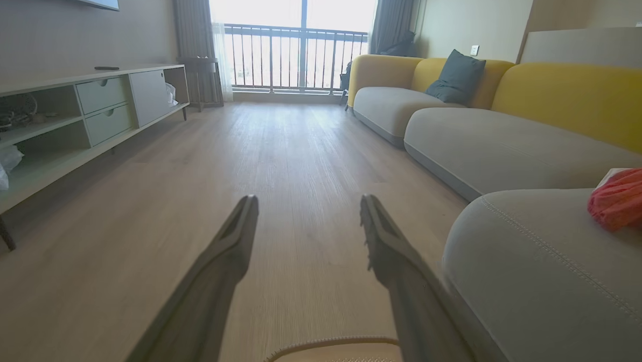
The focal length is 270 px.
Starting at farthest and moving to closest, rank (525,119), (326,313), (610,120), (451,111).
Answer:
1. (451,111)
2. (525,119)
3. (610,120)
4. (326,313)

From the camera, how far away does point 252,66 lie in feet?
10.835

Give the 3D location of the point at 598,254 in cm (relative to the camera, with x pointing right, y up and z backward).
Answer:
(44.1, -11.7, -40.8)

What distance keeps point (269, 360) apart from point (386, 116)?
184.8 centimetres

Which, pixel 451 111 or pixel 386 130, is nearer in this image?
pixel 451 111

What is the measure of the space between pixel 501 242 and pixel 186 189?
1236 millimetres

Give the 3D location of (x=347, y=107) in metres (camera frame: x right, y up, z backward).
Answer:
(0.312, 0.867, -3.115)

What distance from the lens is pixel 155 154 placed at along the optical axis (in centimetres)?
160.0

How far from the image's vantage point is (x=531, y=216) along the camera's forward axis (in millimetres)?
519

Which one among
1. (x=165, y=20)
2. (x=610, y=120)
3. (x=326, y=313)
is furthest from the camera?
(x=165, y=20)

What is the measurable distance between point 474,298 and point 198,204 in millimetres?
1035

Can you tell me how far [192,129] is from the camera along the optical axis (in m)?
2.109

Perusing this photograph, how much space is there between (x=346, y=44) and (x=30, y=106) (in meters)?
3.185

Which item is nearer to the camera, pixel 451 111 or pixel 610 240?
pixel 610 240

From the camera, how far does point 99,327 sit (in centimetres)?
62.3

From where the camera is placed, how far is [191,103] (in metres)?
2.861

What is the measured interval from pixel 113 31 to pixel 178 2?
1.288 meters

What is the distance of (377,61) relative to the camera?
262.1 cm

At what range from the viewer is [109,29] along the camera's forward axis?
5.518 feet

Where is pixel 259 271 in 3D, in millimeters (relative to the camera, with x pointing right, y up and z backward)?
(-190, -278, -820)

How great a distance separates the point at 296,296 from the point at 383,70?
97.45 inches

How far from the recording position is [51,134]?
3.523ft

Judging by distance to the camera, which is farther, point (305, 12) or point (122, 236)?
point (305, 12)
